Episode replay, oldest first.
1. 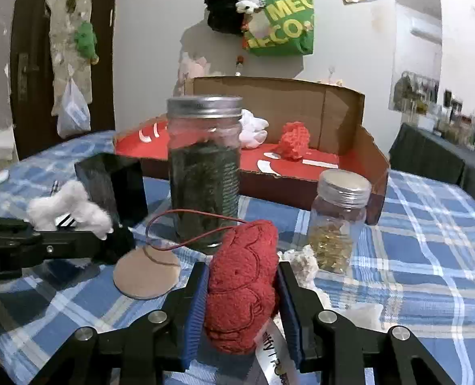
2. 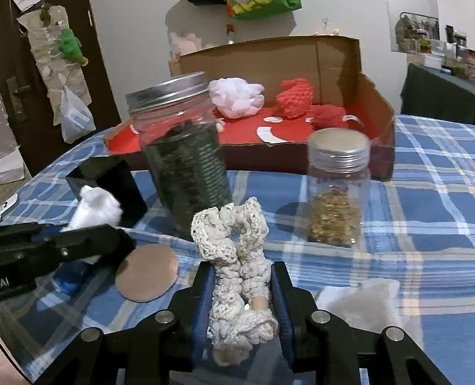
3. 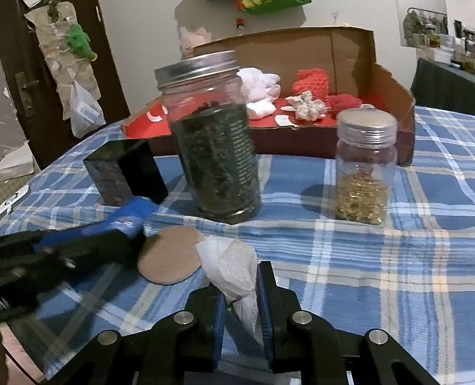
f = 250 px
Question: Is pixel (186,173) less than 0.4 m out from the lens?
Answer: Yep.

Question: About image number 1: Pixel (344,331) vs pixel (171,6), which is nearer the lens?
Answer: Pixel (344,331).

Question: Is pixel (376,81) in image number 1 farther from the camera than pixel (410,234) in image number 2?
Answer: Yep.

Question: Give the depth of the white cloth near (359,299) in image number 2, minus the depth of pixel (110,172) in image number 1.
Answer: -0.08 m.

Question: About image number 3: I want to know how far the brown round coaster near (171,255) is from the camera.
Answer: ~0.17 m.

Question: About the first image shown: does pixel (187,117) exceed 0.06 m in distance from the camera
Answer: Yep.

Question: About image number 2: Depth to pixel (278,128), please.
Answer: ~0.37 m.

